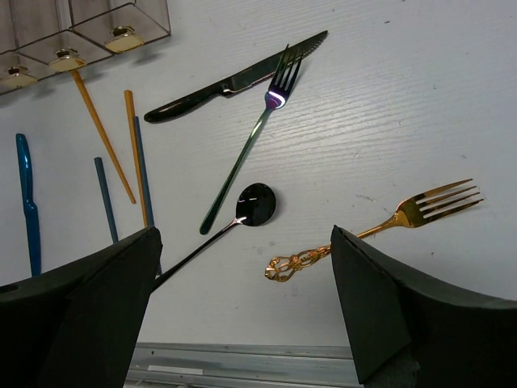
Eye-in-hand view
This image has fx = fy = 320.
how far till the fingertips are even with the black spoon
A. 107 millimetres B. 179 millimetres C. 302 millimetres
A
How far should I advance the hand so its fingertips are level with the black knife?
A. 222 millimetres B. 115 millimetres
A
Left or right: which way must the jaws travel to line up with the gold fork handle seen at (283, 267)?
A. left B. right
B
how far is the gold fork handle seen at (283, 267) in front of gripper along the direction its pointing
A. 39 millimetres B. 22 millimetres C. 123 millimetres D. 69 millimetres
D
